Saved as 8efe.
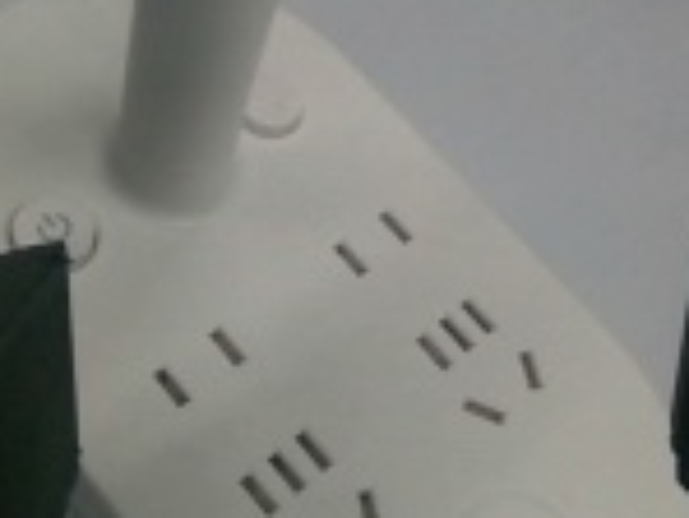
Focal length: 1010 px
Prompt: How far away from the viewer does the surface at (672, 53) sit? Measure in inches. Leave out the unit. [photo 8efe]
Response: 11.5

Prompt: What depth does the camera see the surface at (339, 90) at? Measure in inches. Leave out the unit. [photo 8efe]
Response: 8.4

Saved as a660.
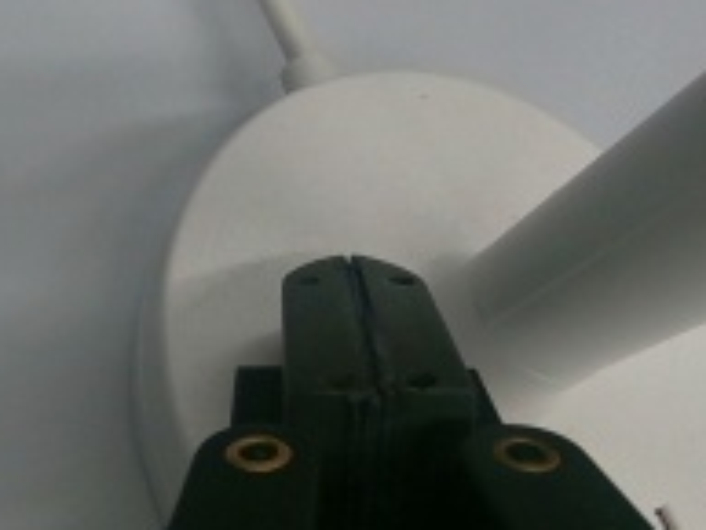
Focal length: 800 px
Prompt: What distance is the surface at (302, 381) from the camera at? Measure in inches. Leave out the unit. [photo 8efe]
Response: 7.2

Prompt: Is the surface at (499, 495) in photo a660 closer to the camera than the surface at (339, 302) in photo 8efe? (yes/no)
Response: Yes

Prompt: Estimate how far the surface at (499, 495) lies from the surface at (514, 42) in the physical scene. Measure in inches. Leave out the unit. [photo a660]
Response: 6.1

